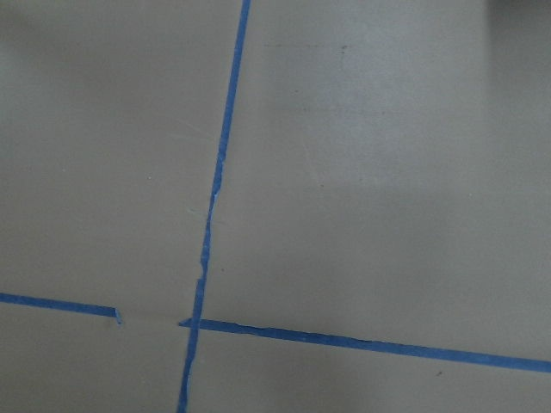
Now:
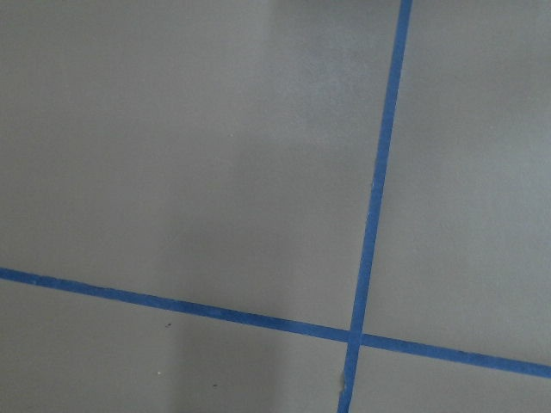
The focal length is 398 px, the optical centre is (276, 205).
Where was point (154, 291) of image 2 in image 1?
[420, 341]
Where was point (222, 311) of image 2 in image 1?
[490, 358]
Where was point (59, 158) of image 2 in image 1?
[312, 225]
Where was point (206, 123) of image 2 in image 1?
[444, 185]
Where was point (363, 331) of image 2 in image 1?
out of view
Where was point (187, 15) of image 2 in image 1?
[411, 94]
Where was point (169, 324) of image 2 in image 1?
[440, 373]
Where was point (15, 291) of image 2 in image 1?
[287, 349]
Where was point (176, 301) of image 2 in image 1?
[443, 350]
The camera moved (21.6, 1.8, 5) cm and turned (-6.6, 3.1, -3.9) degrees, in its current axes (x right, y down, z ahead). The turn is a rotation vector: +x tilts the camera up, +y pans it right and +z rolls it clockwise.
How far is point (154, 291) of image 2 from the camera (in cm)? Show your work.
In image 1: (420, 341)
Lens distortion: small
With the camera's turn undone = (420, 341) rotated by (6.6, -3.1, 3.9) degrees = (384, 298)
Disparity in x = 384 - 154 = 230 px
Pixels from centre = 384 - 276 = 108 px
Depth = (focal length * move right - pixels from centre * move ahead) / disparity = (398 * 21.6 - 108 * 5) / 230 = (8596.8 - 540) / 230 = 8056.8 / 230 = 35.0 cm
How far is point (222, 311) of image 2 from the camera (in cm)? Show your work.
In image 1: (490, 358)
Lens distortion: small
With the camera's turn undone = (490, 358) rotated by (6.6, -3.1, 3.9) degrees = (447, 317)
Disparity in x = 447 - 222 = 225 px
Pixels from centre = 447 - 276 = 171 px
Depth = (focal length * move right - pixels from centre * move ahead) / disparity = (398 * 21.6 - 171 * 5) / 225 = (8596.8 - 855) / 225 = 7741.8 / 225 = 34.4 cm
